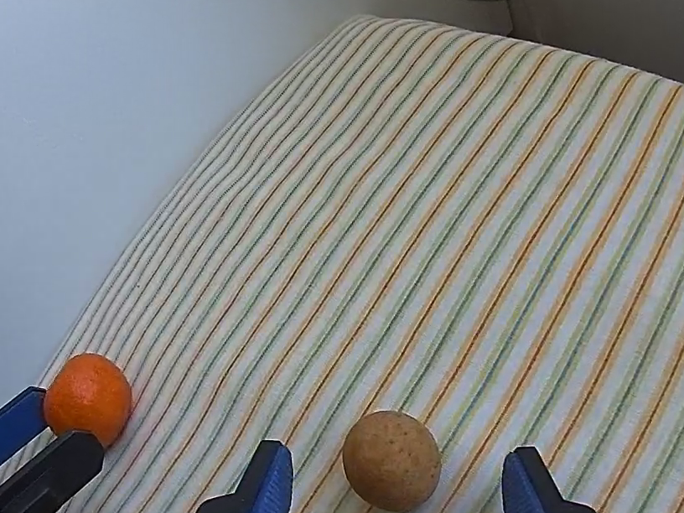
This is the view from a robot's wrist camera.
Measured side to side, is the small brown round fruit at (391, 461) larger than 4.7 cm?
No
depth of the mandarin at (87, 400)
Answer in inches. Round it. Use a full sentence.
The z-distance from the camera to the mandarin at (87, 400) is 6 in.
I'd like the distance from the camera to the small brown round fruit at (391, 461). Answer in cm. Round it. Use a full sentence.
From the lens, the small brown round fruit at (391, 461) is about 11 cm away.
